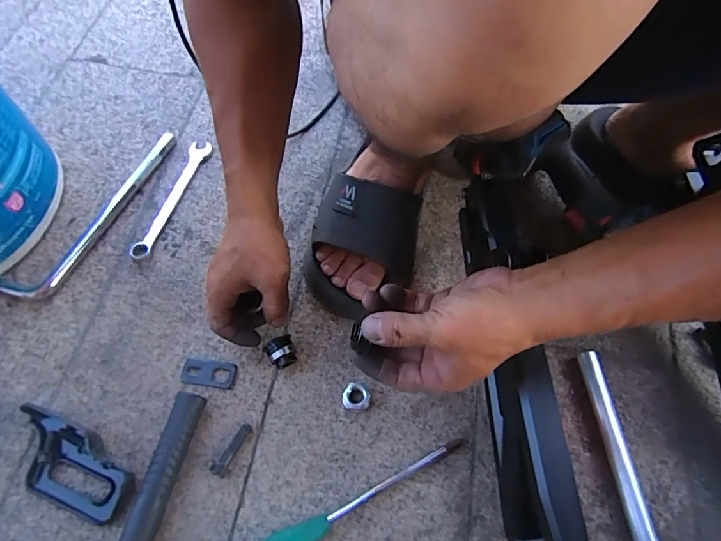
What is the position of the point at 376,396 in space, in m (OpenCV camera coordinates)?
(0.016, 0.124, 0.437)

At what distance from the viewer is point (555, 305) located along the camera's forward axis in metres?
0.268

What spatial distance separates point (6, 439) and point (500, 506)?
17.73 inches

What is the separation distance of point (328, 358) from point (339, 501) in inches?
5.12

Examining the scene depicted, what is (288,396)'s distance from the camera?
436 millimetres

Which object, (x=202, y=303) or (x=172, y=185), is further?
(x=172, y=185)

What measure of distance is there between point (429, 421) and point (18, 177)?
47.3 cm

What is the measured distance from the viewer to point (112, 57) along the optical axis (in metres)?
0.635

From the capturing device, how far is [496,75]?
0.152 m

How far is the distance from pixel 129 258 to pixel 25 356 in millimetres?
133

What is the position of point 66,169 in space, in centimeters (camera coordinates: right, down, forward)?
(-35.4, -12.2, 54.7)

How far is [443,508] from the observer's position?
39.5cm

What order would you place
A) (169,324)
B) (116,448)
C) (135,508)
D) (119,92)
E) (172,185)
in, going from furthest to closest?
(119,92) > (172,185) > (169,324) > (116,448) > (135,508)

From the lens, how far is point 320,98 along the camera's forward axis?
1.956ft

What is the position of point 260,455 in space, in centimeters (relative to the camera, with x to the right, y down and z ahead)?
(-9.1, 17.0, 41.3)

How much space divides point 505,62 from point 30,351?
1.655 feet

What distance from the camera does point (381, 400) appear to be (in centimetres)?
43.6

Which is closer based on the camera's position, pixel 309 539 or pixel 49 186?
pixel 309 539

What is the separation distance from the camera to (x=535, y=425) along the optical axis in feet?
1.047

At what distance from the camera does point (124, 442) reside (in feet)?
1.370

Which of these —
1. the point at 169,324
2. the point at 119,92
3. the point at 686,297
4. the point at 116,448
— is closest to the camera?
the point at 686,297

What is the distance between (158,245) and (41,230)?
127 millimetres

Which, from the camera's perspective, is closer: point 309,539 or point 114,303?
point 309,539
